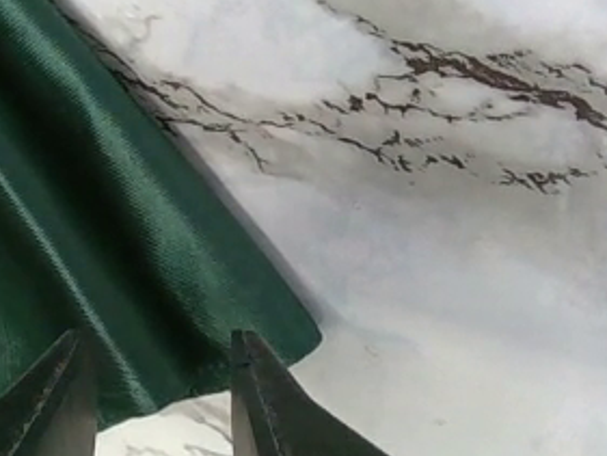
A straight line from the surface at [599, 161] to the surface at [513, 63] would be 2.1 cm long.
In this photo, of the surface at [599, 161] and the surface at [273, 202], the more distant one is the surface at [273, 202].
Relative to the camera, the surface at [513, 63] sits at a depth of 13.3 cm.
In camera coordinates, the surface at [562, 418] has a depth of 16.6 cm.
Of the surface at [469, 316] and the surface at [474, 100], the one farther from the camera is the surface at [469, 316].
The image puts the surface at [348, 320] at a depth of 17.0 cm.
